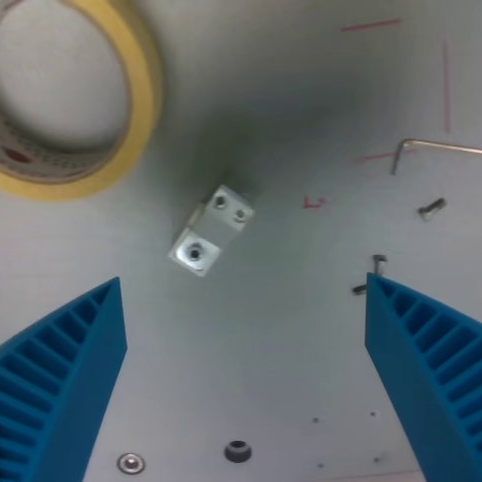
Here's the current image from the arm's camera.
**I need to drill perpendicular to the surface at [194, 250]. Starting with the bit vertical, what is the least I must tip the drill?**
1 deg

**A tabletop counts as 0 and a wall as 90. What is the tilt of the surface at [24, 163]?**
89 deg

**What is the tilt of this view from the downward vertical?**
22 deg

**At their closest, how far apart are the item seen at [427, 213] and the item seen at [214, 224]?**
9.3 cm

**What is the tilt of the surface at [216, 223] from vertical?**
70 deg

